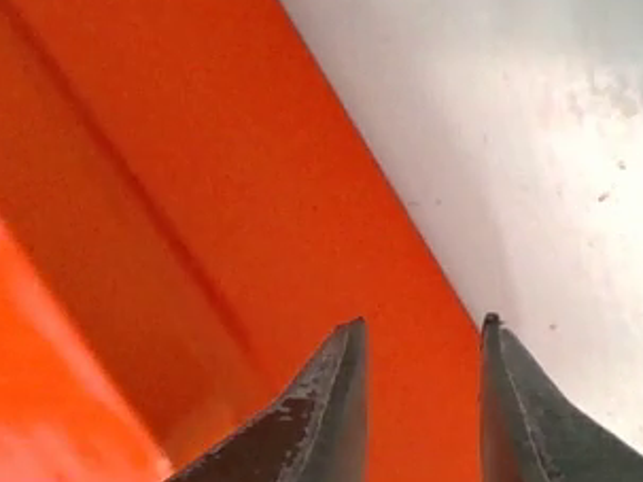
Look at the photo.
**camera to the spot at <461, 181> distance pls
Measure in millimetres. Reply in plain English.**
The camera is separated from the spot at <461, 181> by 181 millimetres.

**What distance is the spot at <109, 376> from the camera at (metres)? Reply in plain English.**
From the viewpoint of this photo, the spot at <109, 376> is 0.154 metres away.

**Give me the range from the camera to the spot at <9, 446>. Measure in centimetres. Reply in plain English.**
Measured from the camera, the spot at <9, 446> is 20.9 centimetres away.

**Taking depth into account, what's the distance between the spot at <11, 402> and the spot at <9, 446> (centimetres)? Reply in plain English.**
A string stretched from the spot at <11, 402> to the spot at <9, 446> would measure 2.5 centimetres.

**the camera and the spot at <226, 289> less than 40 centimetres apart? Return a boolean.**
true

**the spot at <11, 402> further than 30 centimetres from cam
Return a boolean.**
false

